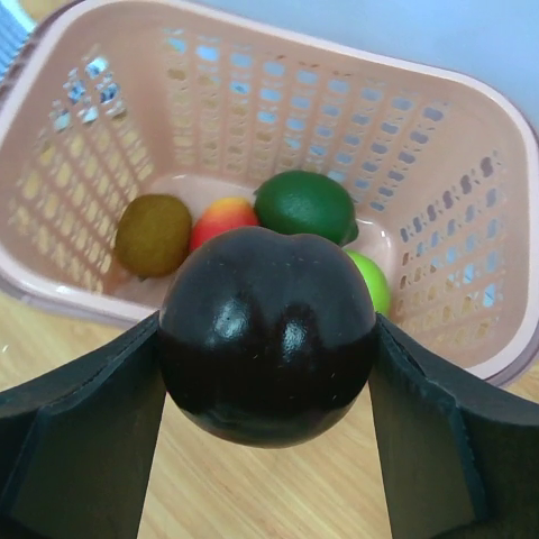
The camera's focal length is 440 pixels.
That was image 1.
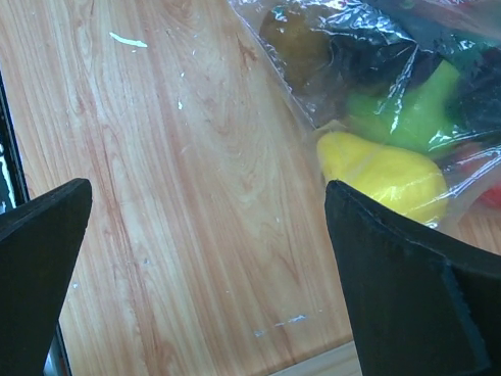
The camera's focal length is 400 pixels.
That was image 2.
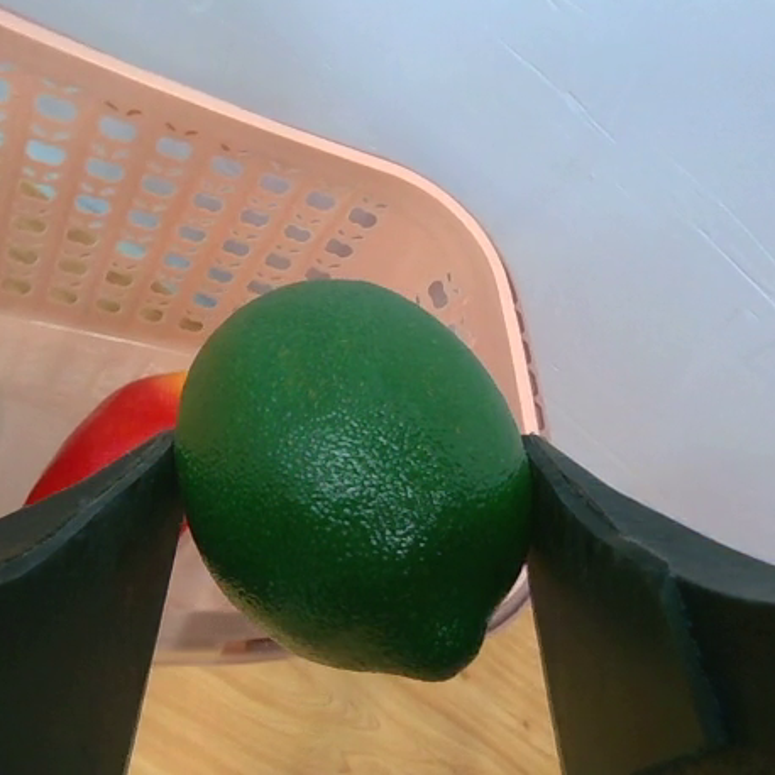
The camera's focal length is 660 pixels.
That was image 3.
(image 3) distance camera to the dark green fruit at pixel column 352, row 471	4.2 in.
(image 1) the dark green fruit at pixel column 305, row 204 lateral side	Right.
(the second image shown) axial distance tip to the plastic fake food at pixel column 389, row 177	2.0 in.
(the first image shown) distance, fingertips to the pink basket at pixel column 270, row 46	7.9 in.
